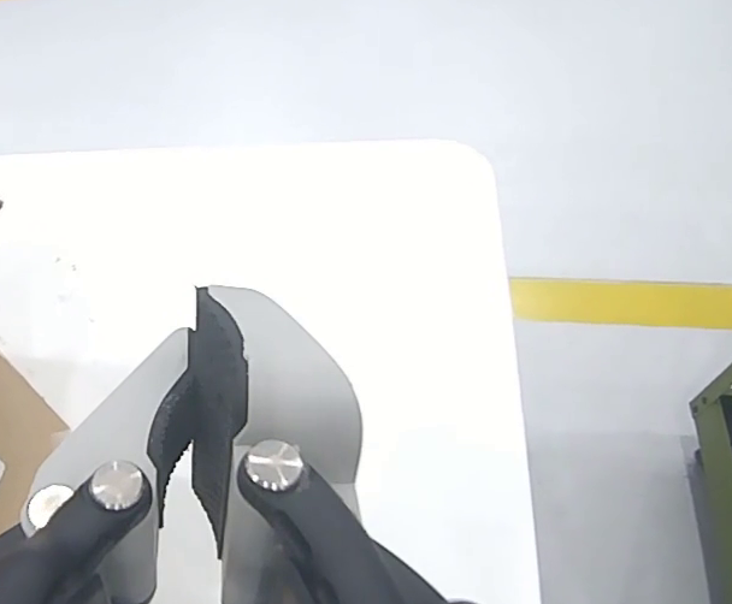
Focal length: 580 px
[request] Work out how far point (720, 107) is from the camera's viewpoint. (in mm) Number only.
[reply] 1573
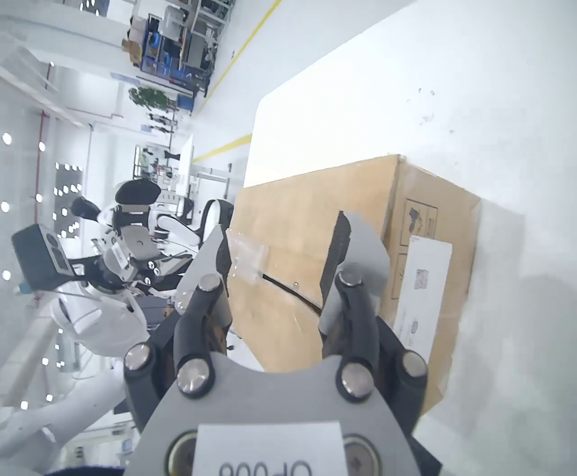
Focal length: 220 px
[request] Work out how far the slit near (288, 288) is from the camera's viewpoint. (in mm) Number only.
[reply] 230
